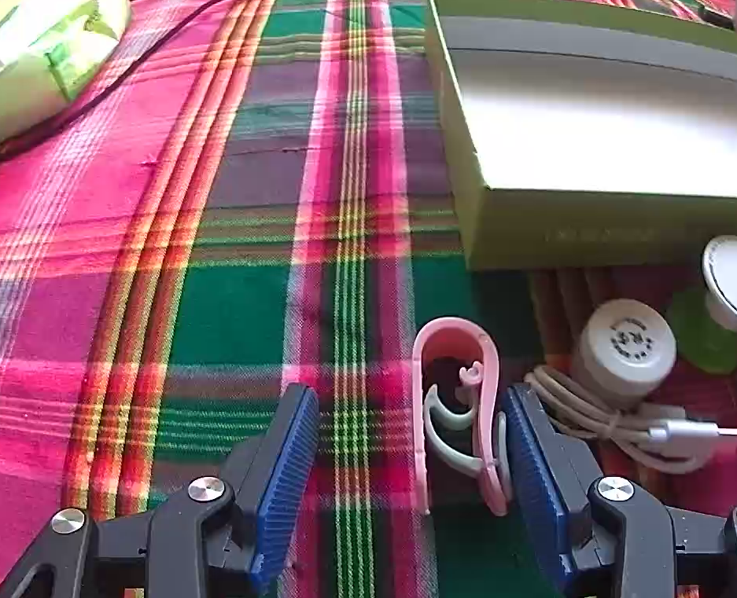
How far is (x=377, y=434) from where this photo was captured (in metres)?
0.125

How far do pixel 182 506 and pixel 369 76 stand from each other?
0.204m

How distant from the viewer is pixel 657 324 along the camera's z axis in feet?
0.380

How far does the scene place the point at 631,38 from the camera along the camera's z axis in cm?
20.8

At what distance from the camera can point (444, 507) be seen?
0.113 m

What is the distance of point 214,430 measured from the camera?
0.127m

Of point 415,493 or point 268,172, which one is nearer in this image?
point 415,493

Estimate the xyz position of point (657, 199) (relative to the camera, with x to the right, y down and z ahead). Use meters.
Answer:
(0.083, -0.028, 0.119)

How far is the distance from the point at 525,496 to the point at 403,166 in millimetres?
128

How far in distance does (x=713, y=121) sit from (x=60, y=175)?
32.8 cm

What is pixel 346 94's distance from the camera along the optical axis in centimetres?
21.0

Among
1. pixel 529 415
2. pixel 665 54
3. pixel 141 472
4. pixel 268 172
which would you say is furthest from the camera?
pixel 665 54

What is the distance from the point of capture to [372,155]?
0.599ft

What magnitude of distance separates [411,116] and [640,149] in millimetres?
102

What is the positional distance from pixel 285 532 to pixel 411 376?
60 mm

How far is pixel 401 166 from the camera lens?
178 millimetres

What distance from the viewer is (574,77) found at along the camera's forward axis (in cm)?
21.1

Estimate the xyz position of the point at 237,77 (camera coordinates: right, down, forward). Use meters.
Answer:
(-0.068, -0.112, 0.223)

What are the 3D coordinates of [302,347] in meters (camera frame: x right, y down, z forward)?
(-0.019, 0.014, 0.140)

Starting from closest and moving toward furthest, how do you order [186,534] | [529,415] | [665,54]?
[186,534]
[529,415]
[665,54]

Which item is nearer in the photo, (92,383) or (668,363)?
(668,363)

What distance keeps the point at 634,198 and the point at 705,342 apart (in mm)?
52

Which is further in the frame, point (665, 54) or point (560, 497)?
point (665, 54)
